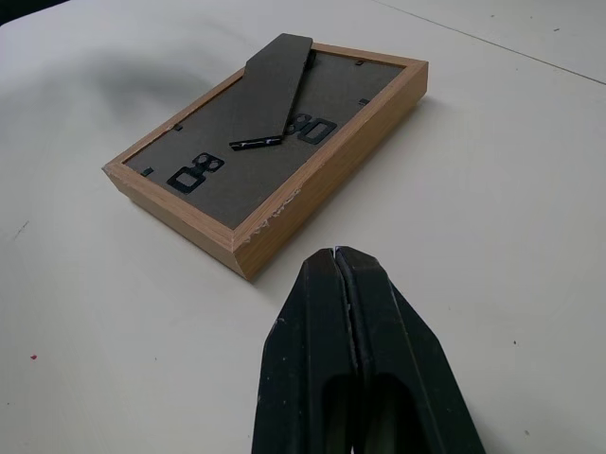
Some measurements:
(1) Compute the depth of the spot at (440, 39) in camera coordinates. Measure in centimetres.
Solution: 26.9
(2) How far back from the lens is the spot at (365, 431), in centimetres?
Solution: 6.2
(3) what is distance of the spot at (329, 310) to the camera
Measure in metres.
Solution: 0.067
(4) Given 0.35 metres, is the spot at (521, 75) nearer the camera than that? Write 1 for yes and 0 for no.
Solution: 1
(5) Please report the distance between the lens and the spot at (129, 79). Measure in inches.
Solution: 12.6
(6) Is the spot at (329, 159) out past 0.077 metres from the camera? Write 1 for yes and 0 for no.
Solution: 1
